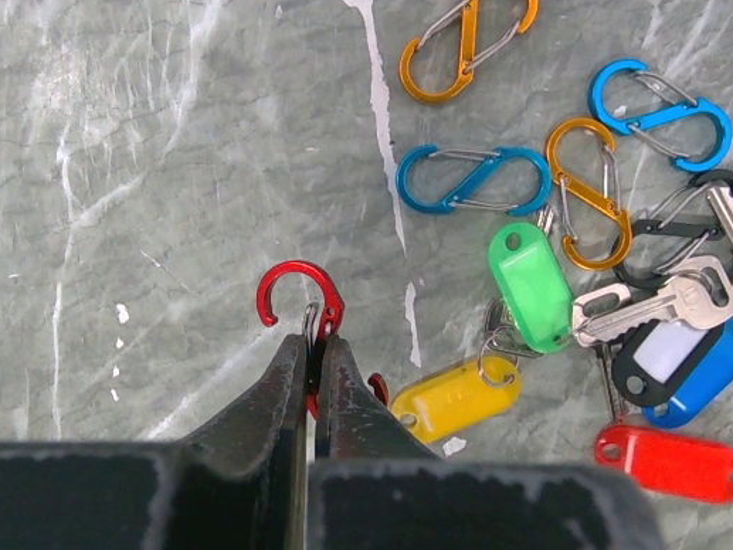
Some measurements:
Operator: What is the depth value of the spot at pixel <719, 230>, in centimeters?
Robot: 19.2 centimeters
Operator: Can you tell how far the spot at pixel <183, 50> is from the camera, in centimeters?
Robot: 17.9 centimeters
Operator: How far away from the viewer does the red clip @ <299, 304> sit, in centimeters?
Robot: 19.5 centimeters
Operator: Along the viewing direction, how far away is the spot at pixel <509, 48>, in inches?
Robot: 7.3 inches
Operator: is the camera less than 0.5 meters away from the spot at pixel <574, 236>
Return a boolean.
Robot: True
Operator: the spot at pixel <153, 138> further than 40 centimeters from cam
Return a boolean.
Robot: False
